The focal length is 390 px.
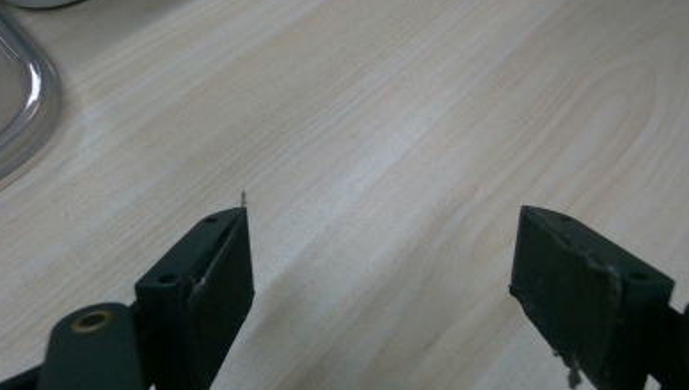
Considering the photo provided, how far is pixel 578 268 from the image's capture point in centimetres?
7.1

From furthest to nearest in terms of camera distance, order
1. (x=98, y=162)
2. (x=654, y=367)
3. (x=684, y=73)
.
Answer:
1. (x=684, y=73)
2. (x=98, y=162)
3. (x=654, y=367)

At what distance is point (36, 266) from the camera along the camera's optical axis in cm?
12.4

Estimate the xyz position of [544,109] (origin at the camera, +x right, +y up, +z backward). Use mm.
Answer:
(82, 35, -155)

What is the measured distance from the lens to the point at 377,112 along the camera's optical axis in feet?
0.502

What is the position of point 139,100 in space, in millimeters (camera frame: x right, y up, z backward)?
(-81, 37, -154)

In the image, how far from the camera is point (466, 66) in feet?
0.539

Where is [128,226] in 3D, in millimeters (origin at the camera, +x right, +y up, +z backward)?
(-73, -11, -131)

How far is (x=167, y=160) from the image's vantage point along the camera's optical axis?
0.467ft

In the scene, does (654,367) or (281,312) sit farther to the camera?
(281,312)

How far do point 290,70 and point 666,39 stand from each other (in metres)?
0.172

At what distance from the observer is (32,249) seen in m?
0.127

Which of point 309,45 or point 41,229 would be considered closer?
point 41,229

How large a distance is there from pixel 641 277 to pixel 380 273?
74mm

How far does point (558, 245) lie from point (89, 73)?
179 millimetres

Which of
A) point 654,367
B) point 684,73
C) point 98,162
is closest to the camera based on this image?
point 654,367

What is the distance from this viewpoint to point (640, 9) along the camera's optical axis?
182 mm

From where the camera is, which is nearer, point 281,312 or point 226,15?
point 281,312

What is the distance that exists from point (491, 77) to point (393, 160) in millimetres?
60

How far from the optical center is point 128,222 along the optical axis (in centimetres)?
13.2

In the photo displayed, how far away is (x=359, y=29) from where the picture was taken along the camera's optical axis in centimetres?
17.2

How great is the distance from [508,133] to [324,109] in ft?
0.240

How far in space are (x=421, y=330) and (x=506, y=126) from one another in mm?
87
